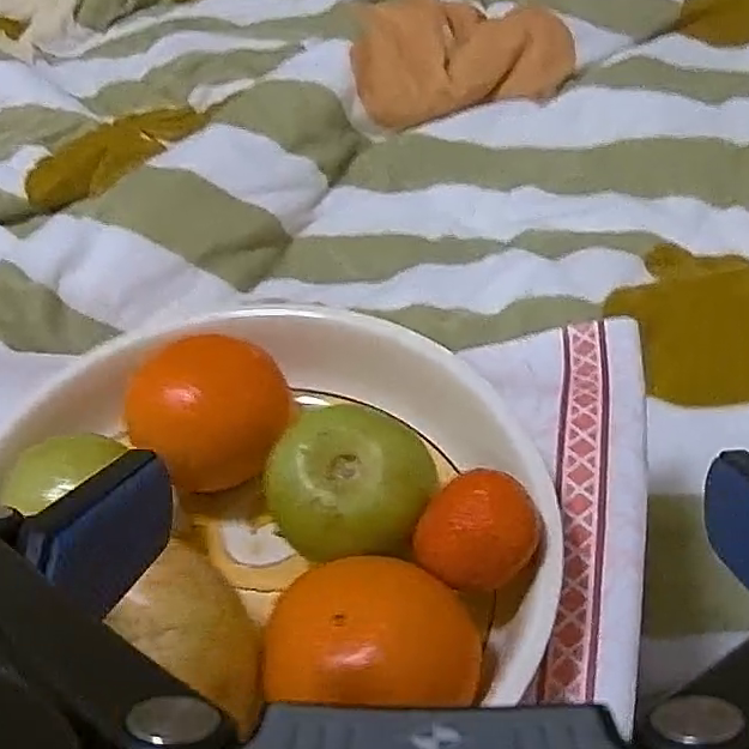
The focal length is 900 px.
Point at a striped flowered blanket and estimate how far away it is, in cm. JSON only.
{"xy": [301, 161], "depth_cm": 74.6}
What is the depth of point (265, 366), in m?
0.29
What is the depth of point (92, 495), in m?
0.11
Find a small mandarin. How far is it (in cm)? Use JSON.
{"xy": [477, 529], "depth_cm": 23.0}
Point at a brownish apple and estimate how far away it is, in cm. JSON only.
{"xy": [187, 628], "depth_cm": 19.8}
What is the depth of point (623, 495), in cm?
28.7
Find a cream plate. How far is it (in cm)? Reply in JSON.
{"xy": [464, 408], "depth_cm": 29.1}
